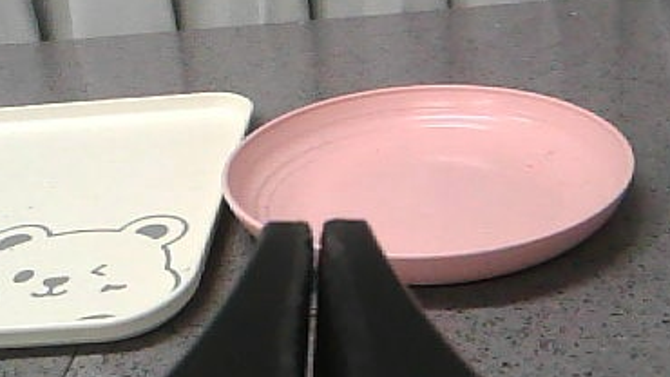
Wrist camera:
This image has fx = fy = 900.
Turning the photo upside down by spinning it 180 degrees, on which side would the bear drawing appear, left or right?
right
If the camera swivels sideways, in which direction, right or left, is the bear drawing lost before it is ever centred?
right
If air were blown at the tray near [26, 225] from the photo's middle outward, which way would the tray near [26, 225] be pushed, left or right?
left
